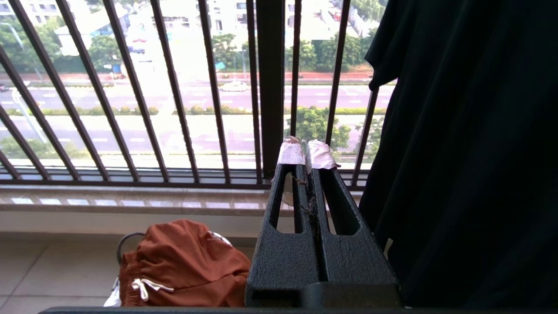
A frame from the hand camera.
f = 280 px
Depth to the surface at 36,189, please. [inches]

46.2 inches

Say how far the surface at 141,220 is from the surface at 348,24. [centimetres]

107.9 centimetres

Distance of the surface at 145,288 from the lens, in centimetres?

72.2 centimetres

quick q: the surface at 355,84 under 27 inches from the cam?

no

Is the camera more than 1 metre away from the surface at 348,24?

no

